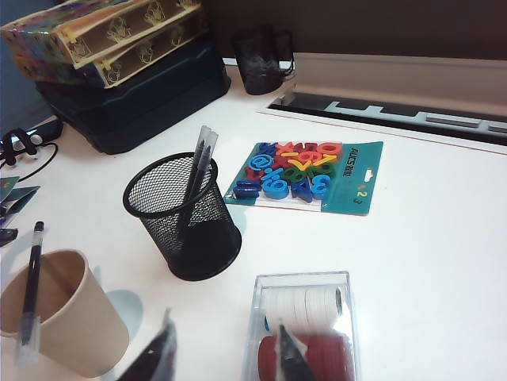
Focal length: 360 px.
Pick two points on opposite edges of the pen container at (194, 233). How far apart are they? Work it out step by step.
Physical size ≈ 12.8 cm
Edges: (154, 163), (228, 265)
Size in pixels = √((228 − 154)² + (265 − 163)²) = 126 px
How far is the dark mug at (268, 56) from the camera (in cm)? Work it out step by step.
Physical size ≈ 10.4 cm
Edges: (237, 65), (293, 50)
Size in pixels = √((293 − 237)² + (65 − 50)²) = 58 px
Depth = focal length × physical size ÷ size in pixels = 360 × 10.4 ÷ 58 = 64.6 cm
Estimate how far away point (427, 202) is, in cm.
36.9
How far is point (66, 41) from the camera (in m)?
0.533
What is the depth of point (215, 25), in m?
0.738
